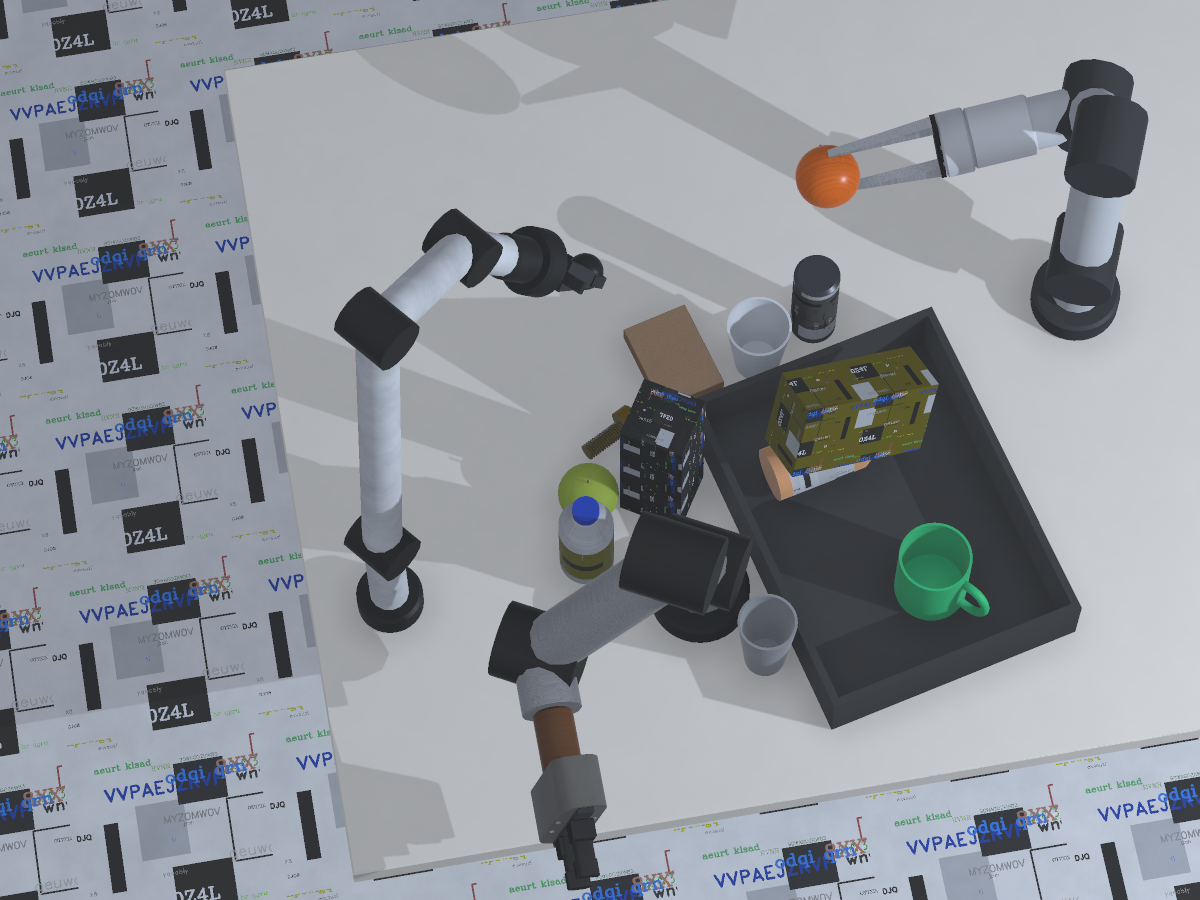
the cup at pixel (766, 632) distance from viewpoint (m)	4.73
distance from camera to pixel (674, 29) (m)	5.05
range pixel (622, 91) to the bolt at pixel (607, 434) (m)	0.46
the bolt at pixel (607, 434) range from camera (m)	4.82
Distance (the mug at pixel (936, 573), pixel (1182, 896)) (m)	0.88
